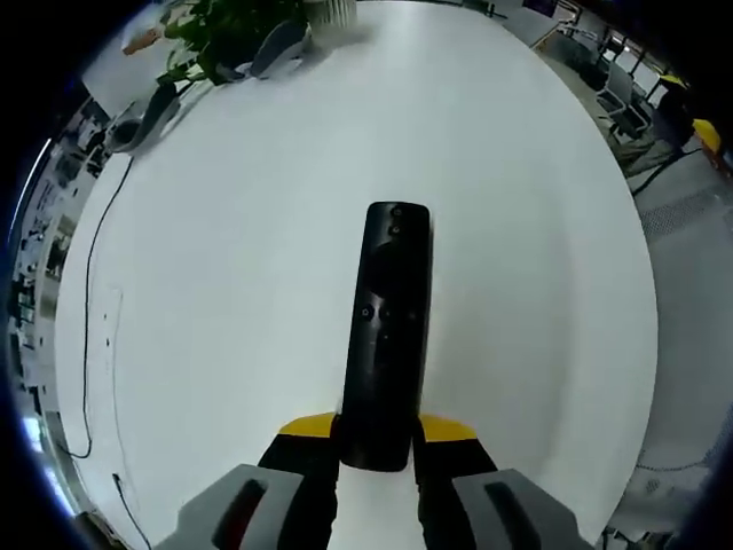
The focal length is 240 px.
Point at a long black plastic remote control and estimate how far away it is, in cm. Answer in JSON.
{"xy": [385, 332], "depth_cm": 11.4}
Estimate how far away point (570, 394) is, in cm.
11.8
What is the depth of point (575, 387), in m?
0.118
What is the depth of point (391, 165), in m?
0.158
